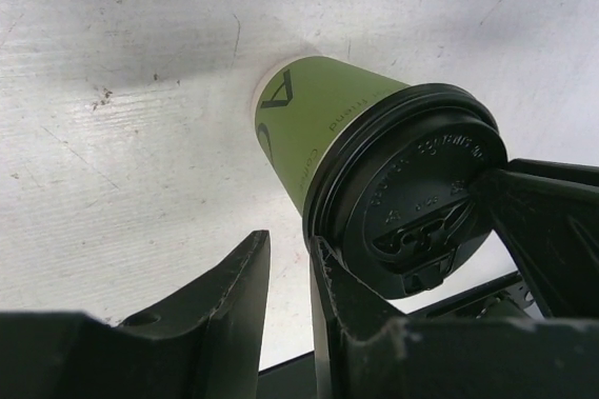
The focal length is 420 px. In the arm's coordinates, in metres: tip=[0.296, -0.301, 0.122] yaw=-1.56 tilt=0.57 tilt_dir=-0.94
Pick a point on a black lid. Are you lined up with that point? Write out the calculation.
Black lid: pixel (390, 204)
Going straight down, the gripper lands at: (206, 132)
Error right in the image: about 0.035 m
Error up in the image: about 0.012 m (as if seen from straight overhead; perspective puts the point's pixel below the landing spot)
Image right, in the arm's axes = (cos(yaw), sin(yaw)) = (cos(-1.56), sin(-1.56)) = (0.011, -1.000)
Image up, in the arm's axes = (-sin(yaw), cos(yaw)) = (1.000, 0.011)
Move = error right * image right + error up * image up = 0.035 * (0.011, -1.000) + 0.012 * (1.000, 0.011) = (0.012, -0.035) m
New position = tip + move = (0.296, -0.301) + (0.012, -0.035) = (0.308, -0.336) m
Length of the move = sqrt(0.012^2 + (-0.035)^2) = 0.037 m
Lined up (within 0.02 m)? 0.037 >= 0.02, so no
